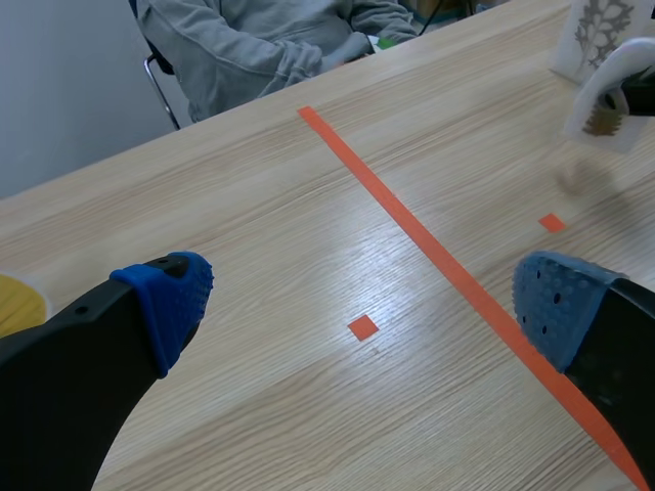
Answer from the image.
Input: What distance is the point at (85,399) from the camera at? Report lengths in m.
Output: 0.070 meters
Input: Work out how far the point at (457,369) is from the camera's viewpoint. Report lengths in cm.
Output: 32.0 centimeters
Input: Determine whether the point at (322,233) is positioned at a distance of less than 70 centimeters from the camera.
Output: yes
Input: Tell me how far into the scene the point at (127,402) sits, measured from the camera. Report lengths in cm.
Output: 8.2 centimeters
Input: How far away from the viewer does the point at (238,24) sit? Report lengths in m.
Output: 0.760 meters
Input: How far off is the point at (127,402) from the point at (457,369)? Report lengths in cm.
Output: 28.5 centimeters
